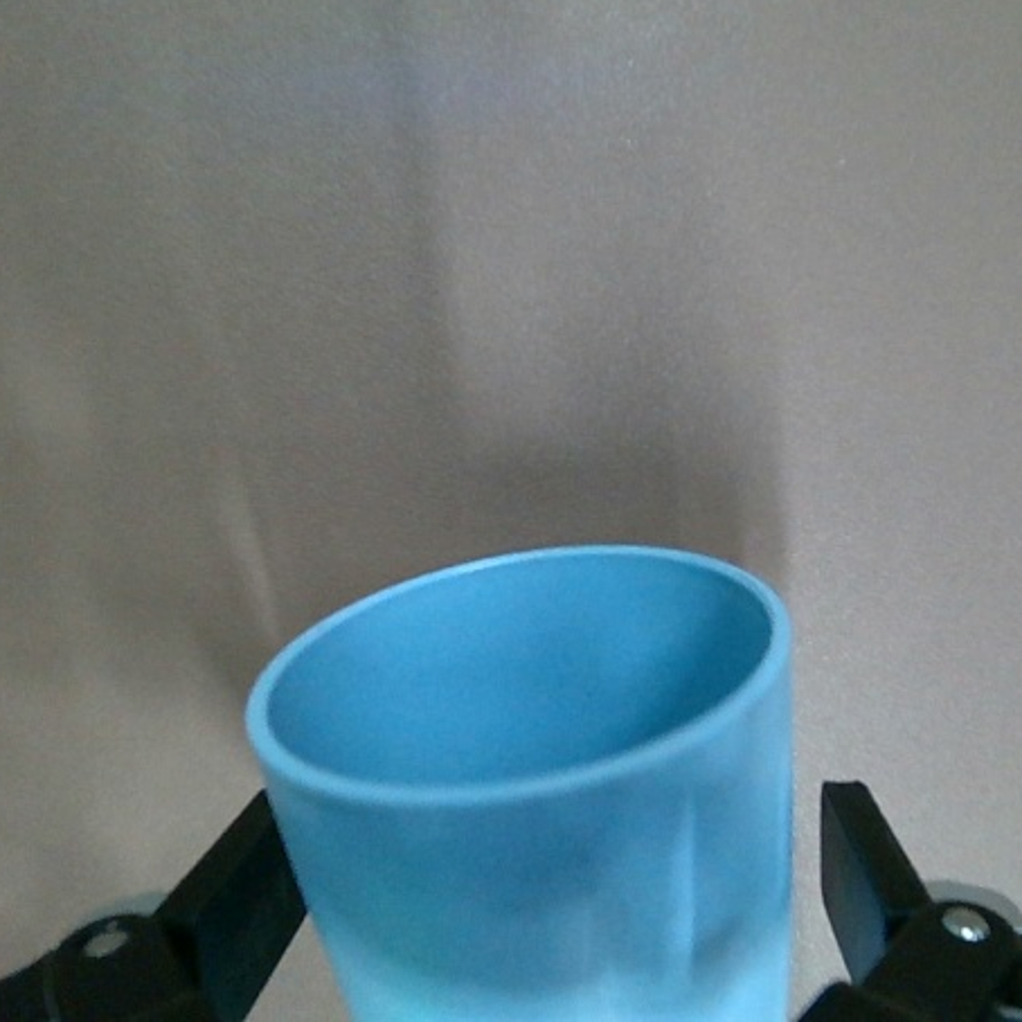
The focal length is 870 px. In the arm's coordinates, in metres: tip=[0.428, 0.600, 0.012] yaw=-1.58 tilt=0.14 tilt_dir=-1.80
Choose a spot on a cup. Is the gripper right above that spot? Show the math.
Cup: at (530, 843)
Going straight down, the gripper lands at: (567, 802)
Error right in the image ≈ -0.008 m
Error up in the image ≈ 0.026 m (as if seen from straight overhead; perspective puts the point's pixel below the landing spot)
Image right, in the arm's axes = (cos(yaw), sin(yaw)) = (cos(-1.58), sin(-1.58)) = (-0.009, -1.000)
Image up, in the arm's axes = (-sin(yaw), cos(yaw)) = (1.000, -0.009)
Move = error right × image right + error up × image up = -0.008 × (-0.009, -1.000) + 0.026 × (1.000, -0.009) = (0.026, 0.008) m
Goal = tip + move = (0.428, 0.600) + (0.026, 0.008) = (0.454, 0.608) m
Distance to move = √(0.026² + 0.008²) = 0.027 m
Lined up (within 0.02 m)? 0.027 ≥ 0.02, so no
